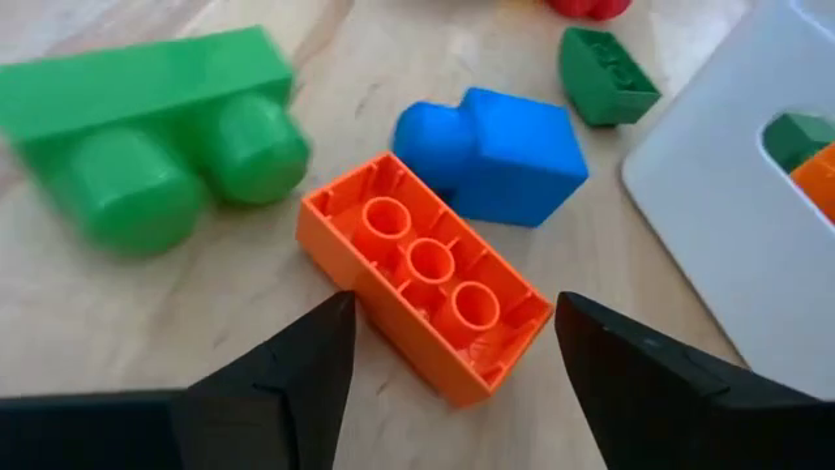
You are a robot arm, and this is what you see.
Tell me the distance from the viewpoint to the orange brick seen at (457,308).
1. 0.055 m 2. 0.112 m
2. 0.112 m

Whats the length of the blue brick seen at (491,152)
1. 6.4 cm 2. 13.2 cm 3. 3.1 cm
1. 6.4 cm

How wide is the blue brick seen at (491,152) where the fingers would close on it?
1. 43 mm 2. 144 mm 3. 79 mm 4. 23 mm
1. 43 mm

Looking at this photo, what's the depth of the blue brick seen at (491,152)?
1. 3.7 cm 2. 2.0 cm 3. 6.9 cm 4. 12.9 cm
4. 12.9 cm

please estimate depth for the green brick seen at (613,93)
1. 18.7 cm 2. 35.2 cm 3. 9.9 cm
1. 18.7 cm

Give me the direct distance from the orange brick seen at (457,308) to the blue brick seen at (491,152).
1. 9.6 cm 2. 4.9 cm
2. 4.9 cm

